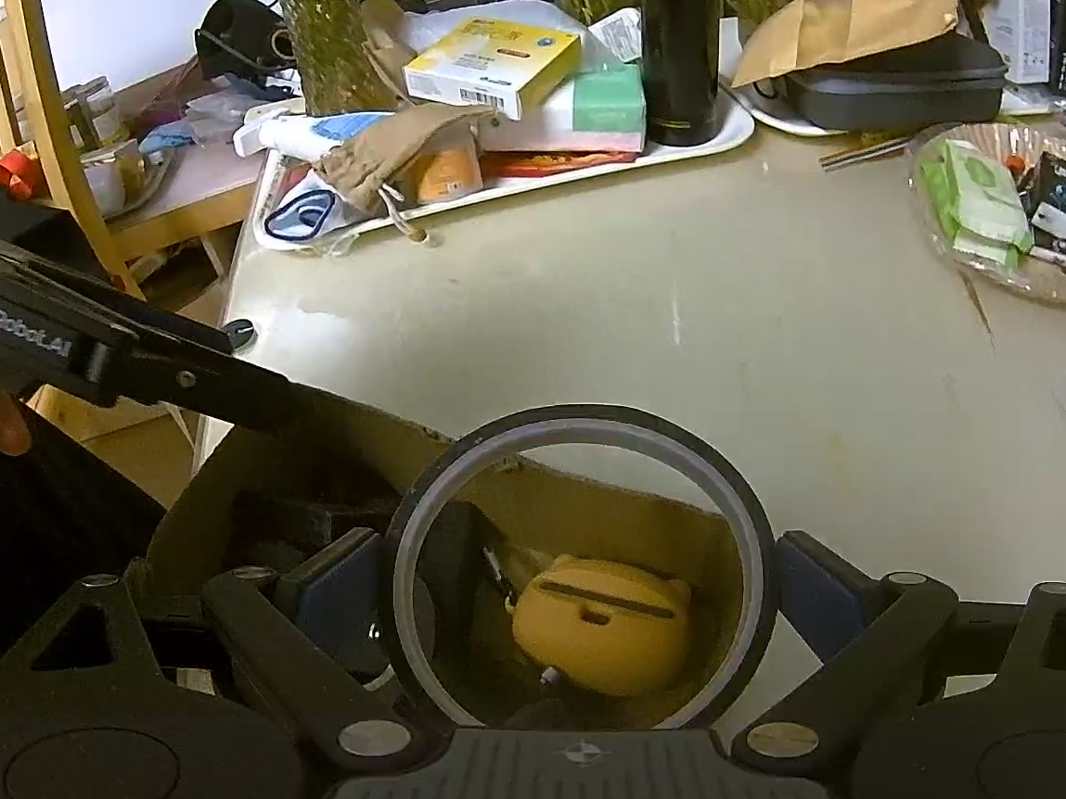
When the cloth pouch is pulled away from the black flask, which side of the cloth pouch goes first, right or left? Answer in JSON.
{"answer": "left"}
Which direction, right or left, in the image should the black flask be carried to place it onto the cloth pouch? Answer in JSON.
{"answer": "left"}
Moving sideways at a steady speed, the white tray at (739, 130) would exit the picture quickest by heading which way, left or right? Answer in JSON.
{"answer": "right"}
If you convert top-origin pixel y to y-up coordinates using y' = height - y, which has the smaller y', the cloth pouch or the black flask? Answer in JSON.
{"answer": "the cloth pouch"}
